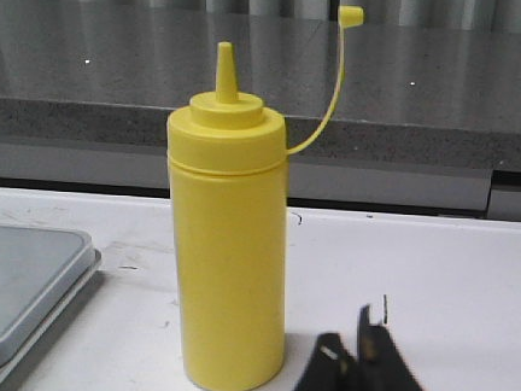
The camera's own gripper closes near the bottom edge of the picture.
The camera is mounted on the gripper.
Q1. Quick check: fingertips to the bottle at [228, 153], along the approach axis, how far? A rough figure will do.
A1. 19 centimeters

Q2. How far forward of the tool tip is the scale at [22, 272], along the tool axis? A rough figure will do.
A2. 26 centimeters

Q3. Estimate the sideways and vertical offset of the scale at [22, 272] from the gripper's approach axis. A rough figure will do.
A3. left: 22 centimeters; down: 11 centimeters

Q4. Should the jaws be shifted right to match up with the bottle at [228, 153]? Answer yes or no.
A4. no

